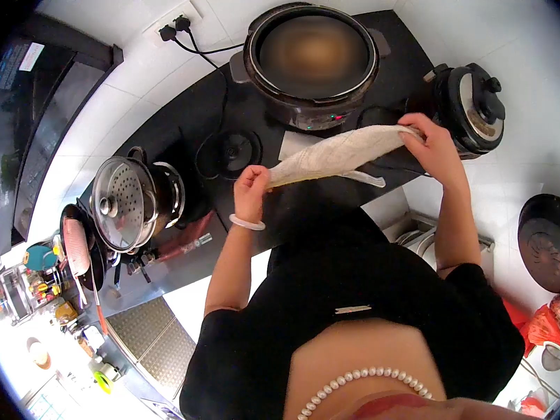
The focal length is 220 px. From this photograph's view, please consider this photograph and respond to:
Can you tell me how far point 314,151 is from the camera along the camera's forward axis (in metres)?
0.37

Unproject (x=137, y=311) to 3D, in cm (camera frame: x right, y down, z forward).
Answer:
(-94.7, 65.1, 106.2)

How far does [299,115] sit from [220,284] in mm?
349

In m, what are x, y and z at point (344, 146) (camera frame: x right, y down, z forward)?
(0.112, -0.111, 0.352)

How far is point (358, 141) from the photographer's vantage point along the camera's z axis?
0.33 meters

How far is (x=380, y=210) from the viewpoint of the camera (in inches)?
43.02

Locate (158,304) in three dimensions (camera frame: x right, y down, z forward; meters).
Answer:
(-0.910, 0.692, 1.297)

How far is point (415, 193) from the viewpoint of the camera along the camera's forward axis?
1157mm

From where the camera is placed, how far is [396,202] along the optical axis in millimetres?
1125

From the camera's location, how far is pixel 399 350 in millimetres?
134

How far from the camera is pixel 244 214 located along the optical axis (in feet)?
1.27

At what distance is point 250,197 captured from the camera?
379 mm

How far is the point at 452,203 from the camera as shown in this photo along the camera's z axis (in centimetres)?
23.8
